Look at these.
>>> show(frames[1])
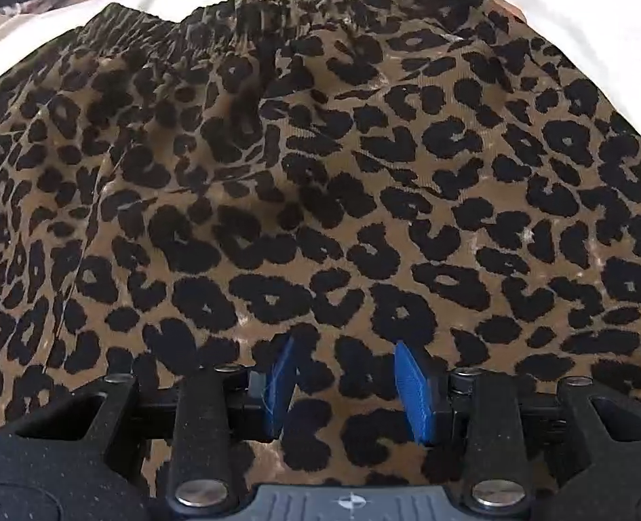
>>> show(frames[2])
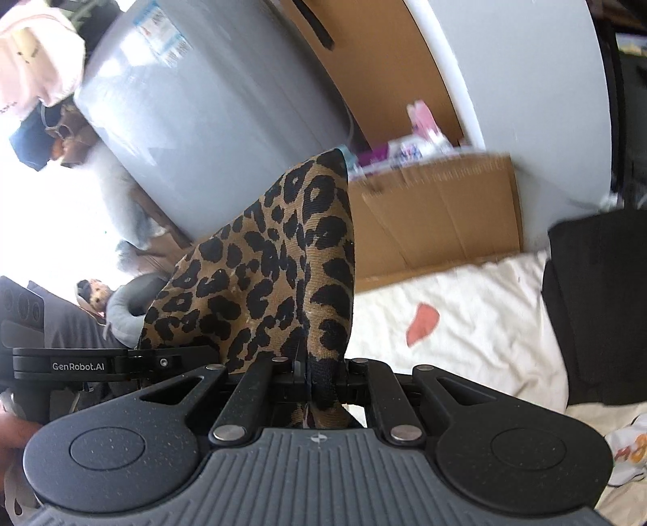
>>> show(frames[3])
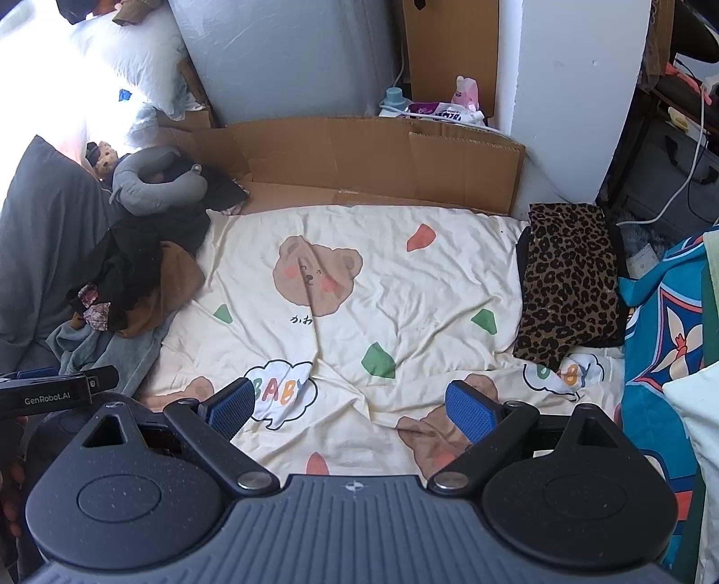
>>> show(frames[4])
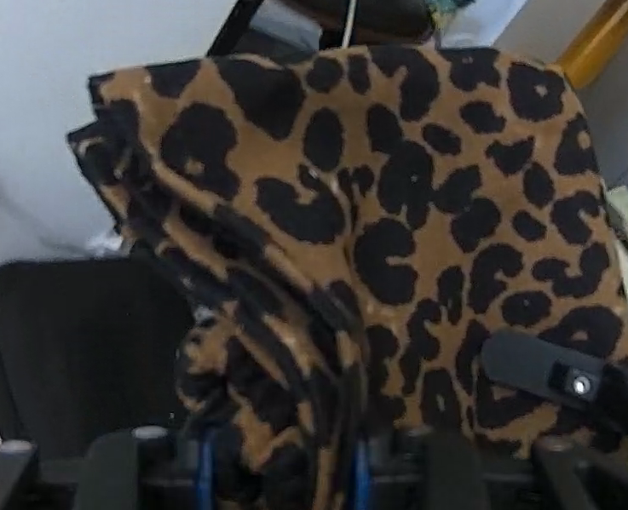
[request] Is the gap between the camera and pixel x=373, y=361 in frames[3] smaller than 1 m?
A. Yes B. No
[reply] A
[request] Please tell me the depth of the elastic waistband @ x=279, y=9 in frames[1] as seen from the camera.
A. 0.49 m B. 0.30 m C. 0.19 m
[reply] B
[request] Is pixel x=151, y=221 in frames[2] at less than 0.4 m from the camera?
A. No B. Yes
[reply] A
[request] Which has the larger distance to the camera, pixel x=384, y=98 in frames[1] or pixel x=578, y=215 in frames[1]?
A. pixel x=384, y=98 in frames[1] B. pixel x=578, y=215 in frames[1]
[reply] A
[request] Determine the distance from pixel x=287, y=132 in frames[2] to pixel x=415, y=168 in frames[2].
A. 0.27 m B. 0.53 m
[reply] A
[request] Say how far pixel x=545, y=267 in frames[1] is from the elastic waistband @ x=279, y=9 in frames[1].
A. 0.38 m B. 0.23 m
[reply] B
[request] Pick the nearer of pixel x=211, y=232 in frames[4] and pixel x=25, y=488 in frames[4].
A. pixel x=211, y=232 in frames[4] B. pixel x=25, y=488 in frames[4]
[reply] B
